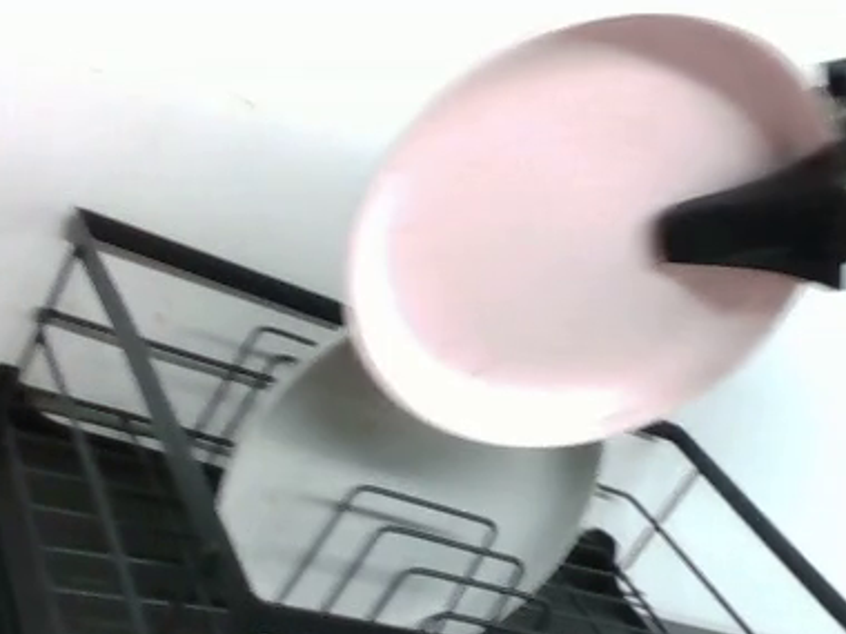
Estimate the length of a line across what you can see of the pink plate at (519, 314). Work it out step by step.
Real span ~ 17.6 cm
Opposite edges: (531, 446), (632, 17)
Apparent span = sqrt((632 - 531)**2 + (446 - 17)**2) = 441 px
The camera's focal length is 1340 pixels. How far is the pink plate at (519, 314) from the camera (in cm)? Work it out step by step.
Distance = focal length * real span / apparent span = 1340 * 17.6 / 441 = 53.5 cm
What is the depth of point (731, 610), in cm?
94.5
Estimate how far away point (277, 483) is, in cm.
56.7
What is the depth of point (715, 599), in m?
0.969
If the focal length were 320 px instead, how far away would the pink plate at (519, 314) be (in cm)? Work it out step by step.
Distance = focal length * real span / apparent span = 320 * 17.6 / 441 = 12.8 cm
